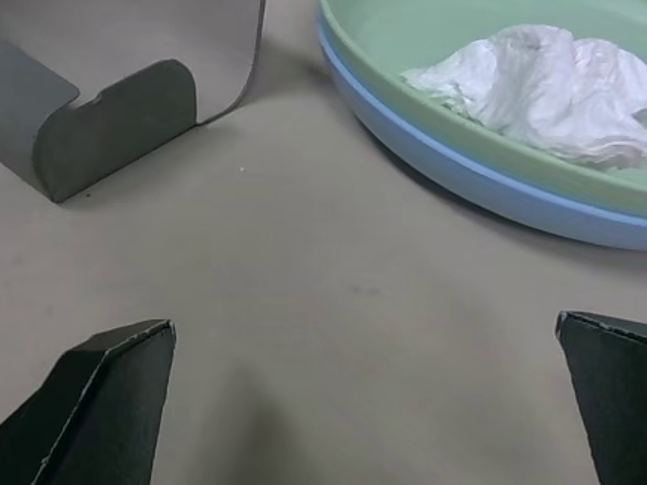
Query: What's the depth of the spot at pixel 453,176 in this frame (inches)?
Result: About 6.7 inches.
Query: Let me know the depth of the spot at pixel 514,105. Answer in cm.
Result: About 17.3 centimeters.
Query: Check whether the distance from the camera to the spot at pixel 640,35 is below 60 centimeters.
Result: Yes.
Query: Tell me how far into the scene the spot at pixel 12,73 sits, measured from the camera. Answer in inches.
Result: About 5.9 inches.
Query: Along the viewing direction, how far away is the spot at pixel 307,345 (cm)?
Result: About 14.3 centimeters.
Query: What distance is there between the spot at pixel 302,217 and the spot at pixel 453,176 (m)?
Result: About 0.045 meters.
